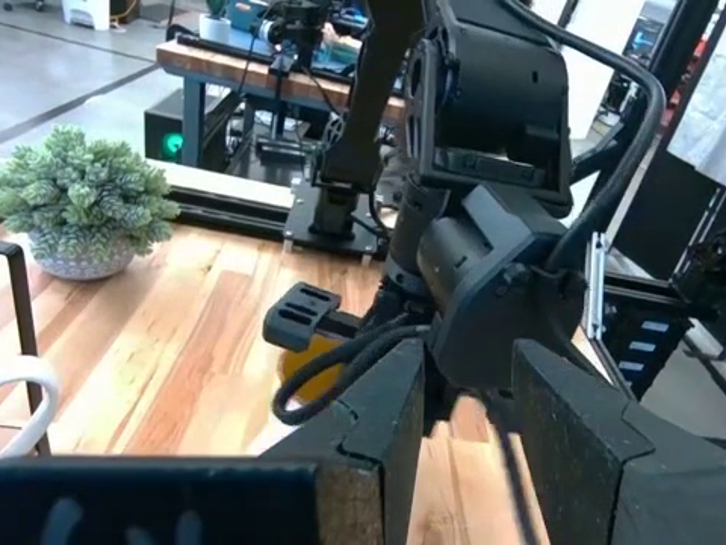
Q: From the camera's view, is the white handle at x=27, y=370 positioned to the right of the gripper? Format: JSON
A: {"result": false}
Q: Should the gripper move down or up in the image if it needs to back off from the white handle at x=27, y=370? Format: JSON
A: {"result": "up"}
